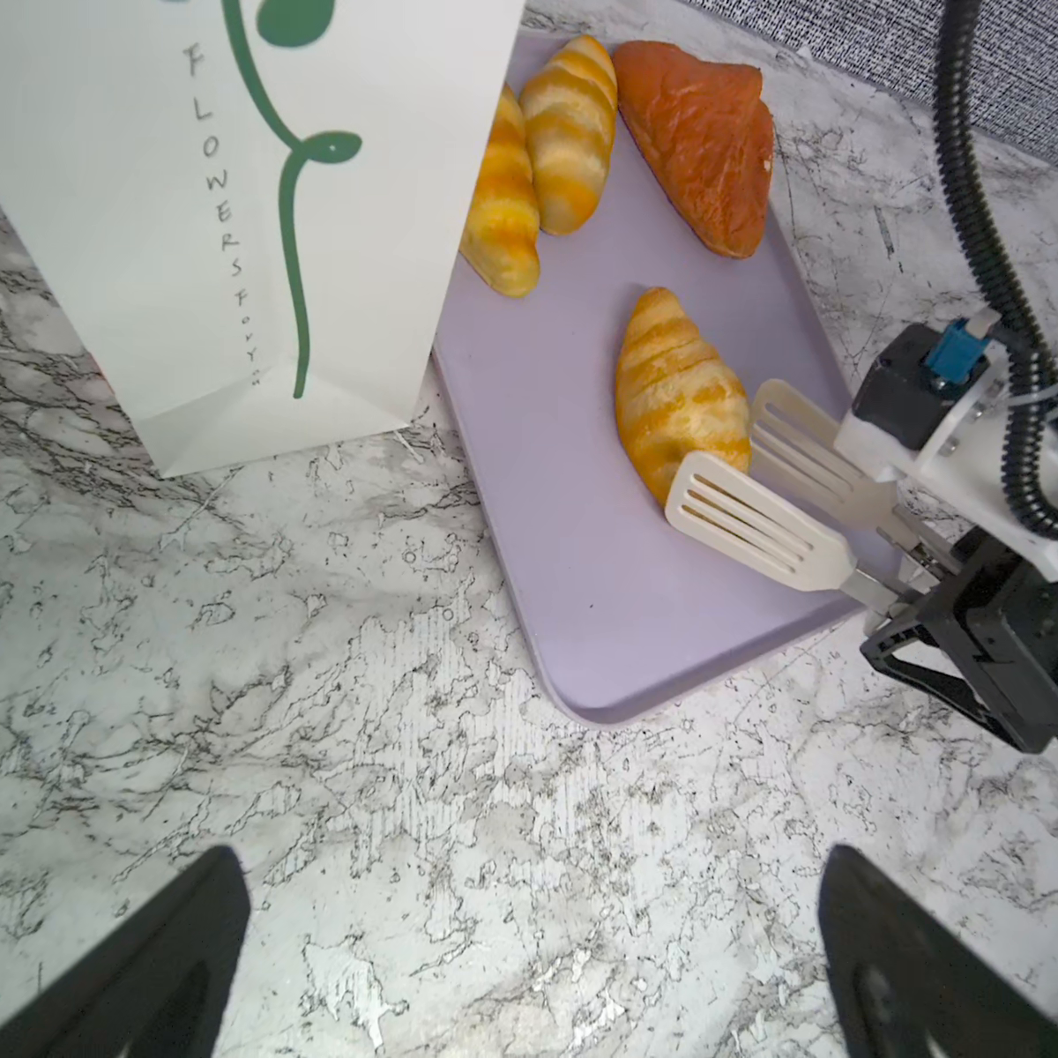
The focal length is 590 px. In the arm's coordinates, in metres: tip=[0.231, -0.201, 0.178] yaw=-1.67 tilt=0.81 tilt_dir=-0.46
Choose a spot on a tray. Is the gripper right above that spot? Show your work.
Tray: at (618, 632)
Going straight down, the gripper lands at: (375, 785)
Gap right in the image ≈ 0.117 m
Gap up in the image ≈ 0.065 m
Image right, in the arm's axes = (cos(yaw), sin(yaw)) = (cos(-1.67), sin(-1.67)) = (-0.099, -0.995)
Image up, in the arm's axes = (-sin(yaw), cos(yaw)) = (0.995, -0.099)
Move = gap right × image right + gap up × image up = 0.117 × (-0.099, -0.995) + 0.065 × (0.995, -0.099) = (0.053, -0.123) m
Goal = tip + move = (0.231, -0.201) + (0.053, -0.123) = (0.284, -0.324) m
Length of the move = √(0.053² + (-0.123)²) = 0.134 m
Lined up (within 0.02 m)? 0.134 ≥ 0.02, so no
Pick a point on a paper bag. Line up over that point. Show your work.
Paper bag: at (115, 182)
Going straight down, the gripper lands at: (375, 785)
Gap right in the image ≈ -0.082 m
Gap up in the image ≈ 0.129 m
Image right, in the arm's axes = (cos(yaw), sin(yaw)) = (cos(-1.67), sin(-1.67)) = (-0.099, -0.995)
Image up, in the arm's axes = (-sin(yaw), cos(yaw)) = (0.995, -0.099)
Move = gap right × image right + gap up × image up = -0.082 × (-0.099, -0.995) + 0.129 × (0.995, -0.099) = (0.136, 0.069) m
Goal = tip + move = (0.231, -0.201) + (0.136, 0.069) = (0.367, -0.132) m
Length of the move = √(0.136² + 0.069²) = 0.153 m
Already lined up (within 0.02 m)? 0.153 ≥ 0.02, so no
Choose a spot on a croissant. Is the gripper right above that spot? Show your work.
Croissant: at (675, 385)
Going straight down, the gripper lands at: (375, 785)
Gap right in the image ≈ 0.134 m
Gap up in the image ≈ 0.179 m
Image right, in the arm's axes = (cos(yaw), sin(yaw)) = (cos(-1.67), sin(-1.67)) = (-0.099, -0.995)
Image up, in the arm's axes = (-sin(yaw), cos(yaw)) = (0.995, -0.099)
Move = gap right × image right + gap up × image up = 0.134 × (-0.099, -0.995) + 0.179 × (0.995, -0.099) = (0.165, -0.151) m
Goal = tip + move = (0.231, -0.201) + (0.165, -0.151) = (0.396, -0.352) m
Length of the move = √(0.165² + (-0.151)²) = 0.224 m
Lined up (within 0.02 m)? 0.224 ≥ 0.02, so no
